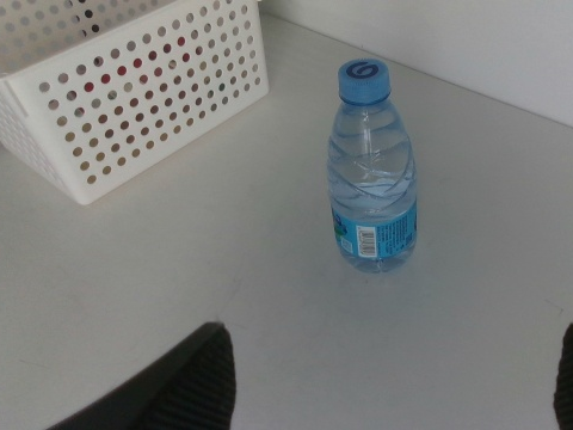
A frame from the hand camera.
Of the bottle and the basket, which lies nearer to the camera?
bottle
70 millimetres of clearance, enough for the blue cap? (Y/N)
Y
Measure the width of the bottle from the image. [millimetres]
61
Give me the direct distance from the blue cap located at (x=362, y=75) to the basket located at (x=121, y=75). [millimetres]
245
